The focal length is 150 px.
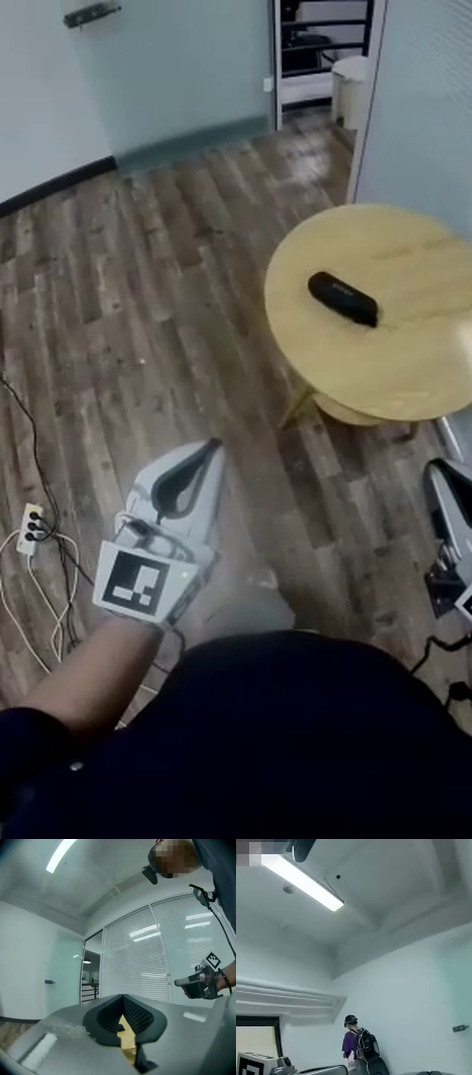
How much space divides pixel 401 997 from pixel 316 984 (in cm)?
173.5

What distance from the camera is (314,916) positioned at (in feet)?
10.021

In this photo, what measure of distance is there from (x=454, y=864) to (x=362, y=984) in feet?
8.380

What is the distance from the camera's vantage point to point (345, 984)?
3158 millimetres

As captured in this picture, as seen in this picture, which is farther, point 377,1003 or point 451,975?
point 377,1003

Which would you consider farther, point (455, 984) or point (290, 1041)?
point (290, 1041)

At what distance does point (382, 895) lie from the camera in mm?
2703

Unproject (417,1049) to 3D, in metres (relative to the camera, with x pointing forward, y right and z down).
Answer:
(1.786, 0.809, 1.301)

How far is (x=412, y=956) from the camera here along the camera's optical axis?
7.519 feet

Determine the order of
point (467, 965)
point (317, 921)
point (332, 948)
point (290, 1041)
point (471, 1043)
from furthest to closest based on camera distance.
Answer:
1. point (332, 948)
2. point (317, 921)
3. point (290, 1041)
4. point (467, 965)
5. point (471, 1043)

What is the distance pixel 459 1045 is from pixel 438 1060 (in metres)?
0.388

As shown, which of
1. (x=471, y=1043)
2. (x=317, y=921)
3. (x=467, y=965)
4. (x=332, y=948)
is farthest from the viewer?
(x=332, y=948)

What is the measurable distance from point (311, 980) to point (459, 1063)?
9.575 feet

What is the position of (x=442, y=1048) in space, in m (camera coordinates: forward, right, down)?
(1.545, 1.076, 1.203)

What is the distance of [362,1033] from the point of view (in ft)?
7.350

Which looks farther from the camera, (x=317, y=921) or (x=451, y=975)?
(x=317, y=921)

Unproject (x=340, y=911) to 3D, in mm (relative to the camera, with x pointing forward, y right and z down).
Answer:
(2985, -256, -808)

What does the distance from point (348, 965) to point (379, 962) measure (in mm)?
787

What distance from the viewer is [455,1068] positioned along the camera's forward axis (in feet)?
4.341

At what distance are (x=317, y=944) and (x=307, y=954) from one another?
36.0 cm

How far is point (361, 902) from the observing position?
2843 millimetres

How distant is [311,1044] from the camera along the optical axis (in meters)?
2.632

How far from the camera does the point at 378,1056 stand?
2.031 m
